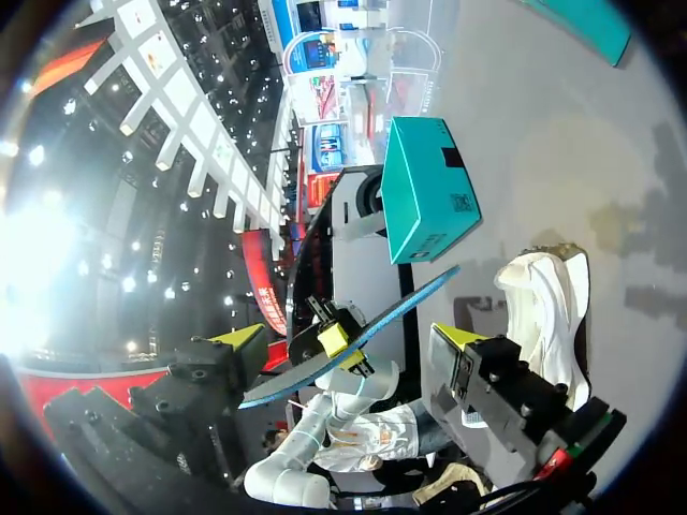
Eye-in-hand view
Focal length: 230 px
[request] Given the point at (274, 133) and the point at (381, 296), return the one closer to the camera. Answer in JSON.
[reply] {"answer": "point at (381, 296)"}
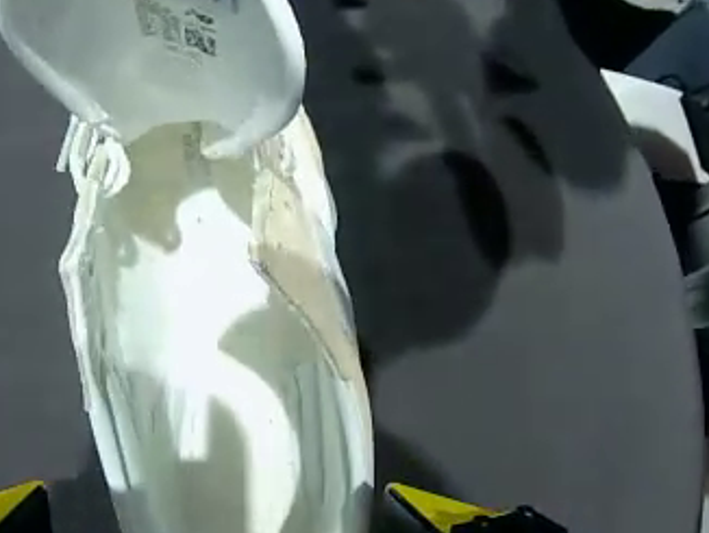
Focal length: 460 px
[request] Given the point at (70, 205) and the point at (525, 179), return the one closer to the camera. Answer in JSON.
[reply] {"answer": "point at (70, 205)"}
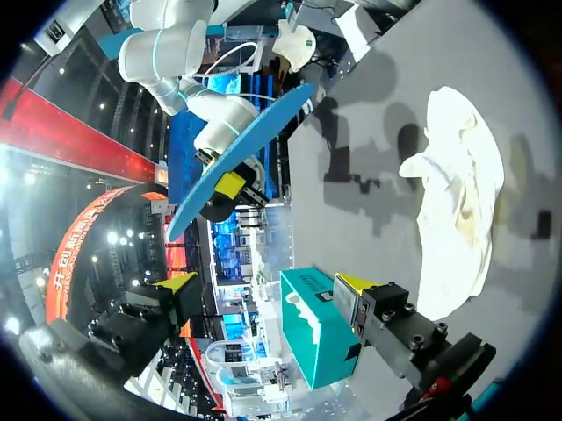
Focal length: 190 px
[request] Given the point at (175, 167) and the point at (146, 203), return the one closer to the camera. Answer in JSON.
[reply] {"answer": "point at (175, 167)"}
